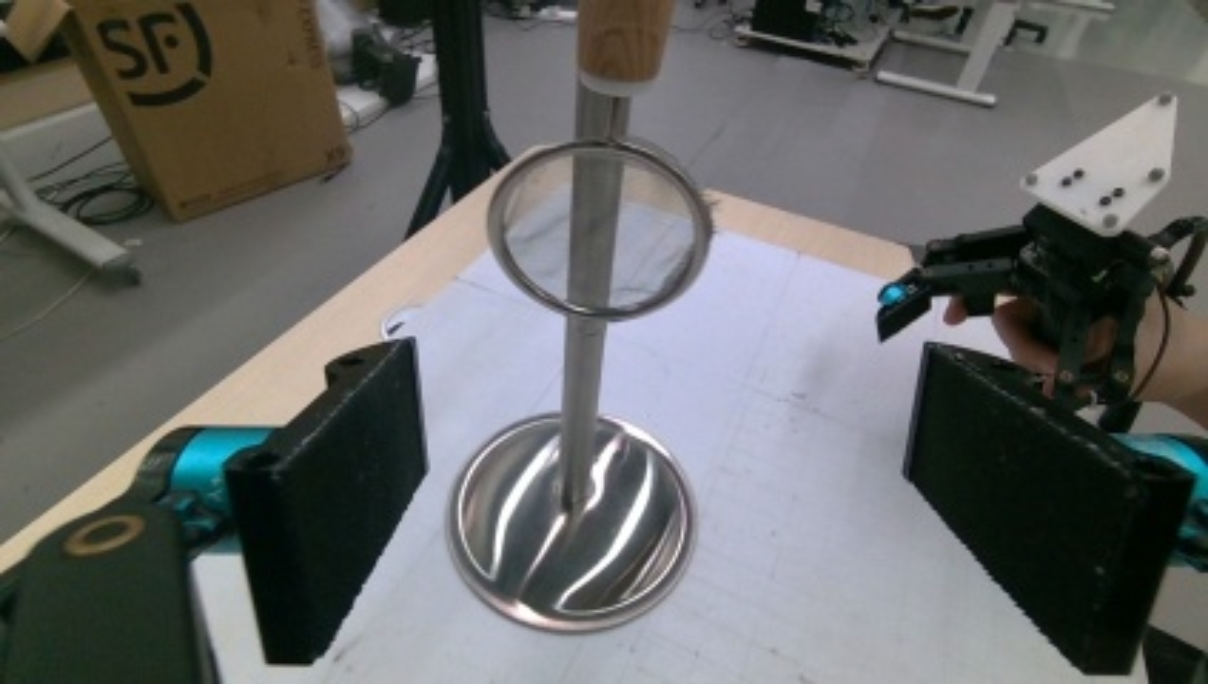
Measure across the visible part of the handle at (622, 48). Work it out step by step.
Real span ≈ 2.5 cm
Opposite edges: (579, 48), (662, 48)
Span in pixels = 662 − 579 = 83 px
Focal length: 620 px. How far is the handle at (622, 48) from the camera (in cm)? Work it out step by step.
Distance from the camera = focal length × real span ÷ span in pixels = 620 × 2.5 ÷ 83 = 18.7 cm
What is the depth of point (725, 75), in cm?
277.4
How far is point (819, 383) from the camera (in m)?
0.469
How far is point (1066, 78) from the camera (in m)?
3.126
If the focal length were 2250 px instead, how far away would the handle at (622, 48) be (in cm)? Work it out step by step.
Distance from the camera = focal length × real span ÷ span in pixels = 2250 × 2.5 ÷ 83 = 67.8 cm
